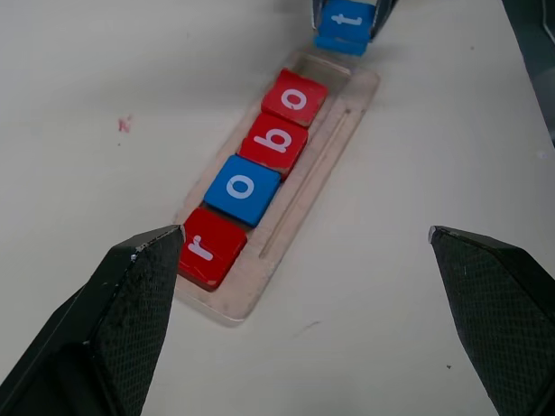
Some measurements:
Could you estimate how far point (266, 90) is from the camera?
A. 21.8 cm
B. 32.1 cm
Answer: A.
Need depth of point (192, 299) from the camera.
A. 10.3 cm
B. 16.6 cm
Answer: B.
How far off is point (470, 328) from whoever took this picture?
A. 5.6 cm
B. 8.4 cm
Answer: B.
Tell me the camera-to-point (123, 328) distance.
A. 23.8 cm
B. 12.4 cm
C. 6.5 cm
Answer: C.
